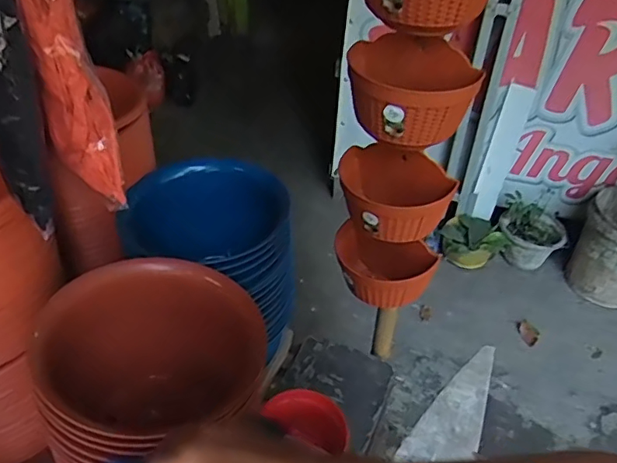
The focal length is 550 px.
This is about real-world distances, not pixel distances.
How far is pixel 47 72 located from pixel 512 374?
167.8 cm

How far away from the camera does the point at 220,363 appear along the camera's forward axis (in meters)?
0.84

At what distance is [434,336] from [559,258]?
24.18 inches

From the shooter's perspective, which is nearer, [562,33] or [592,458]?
[592,458]

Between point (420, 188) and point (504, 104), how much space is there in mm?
1260

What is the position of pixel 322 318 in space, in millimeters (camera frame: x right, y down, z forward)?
(52, 314, 1960)

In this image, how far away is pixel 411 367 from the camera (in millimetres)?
1787

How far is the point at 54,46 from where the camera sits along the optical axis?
0.50 m

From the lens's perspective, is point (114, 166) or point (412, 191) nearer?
point (114, 166)

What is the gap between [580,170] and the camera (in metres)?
2.06

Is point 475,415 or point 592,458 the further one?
point 475,415

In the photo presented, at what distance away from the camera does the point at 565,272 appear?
209.1 cm

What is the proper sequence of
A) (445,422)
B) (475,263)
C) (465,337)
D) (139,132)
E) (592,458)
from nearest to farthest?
(592,458)
(139,132)
(445,422)
(465,337)
(475,263)

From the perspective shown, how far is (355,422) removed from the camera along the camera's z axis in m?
1.18

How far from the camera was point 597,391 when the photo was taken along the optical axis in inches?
68.14

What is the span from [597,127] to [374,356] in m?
1.25

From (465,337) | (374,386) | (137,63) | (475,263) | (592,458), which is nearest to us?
(592,458)

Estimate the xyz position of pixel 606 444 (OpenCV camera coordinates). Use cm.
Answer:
(87.9, 62.9, 161.0)

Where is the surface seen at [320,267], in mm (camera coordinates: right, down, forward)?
(45, 135, 2038)

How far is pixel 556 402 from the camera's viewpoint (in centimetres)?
170.9

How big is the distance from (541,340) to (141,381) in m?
1.50

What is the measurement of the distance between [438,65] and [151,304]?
582mm

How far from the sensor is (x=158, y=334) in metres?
0.84
